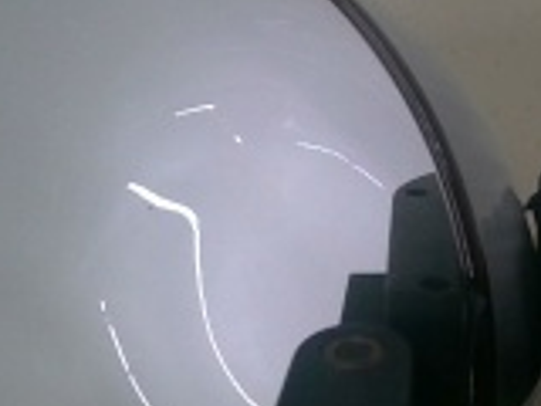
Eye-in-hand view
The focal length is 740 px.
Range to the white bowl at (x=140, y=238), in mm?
154 mm
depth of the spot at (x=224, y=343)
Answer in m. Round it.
0.17 m
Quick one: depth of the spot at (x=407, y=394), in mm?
63 mm
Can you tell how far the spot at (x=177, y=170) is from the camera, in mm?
144 mm
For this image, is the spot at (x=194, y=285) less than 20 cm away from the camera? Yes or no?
yes
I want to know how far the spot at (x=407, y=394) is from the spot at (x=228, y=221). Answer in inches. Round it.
4 in
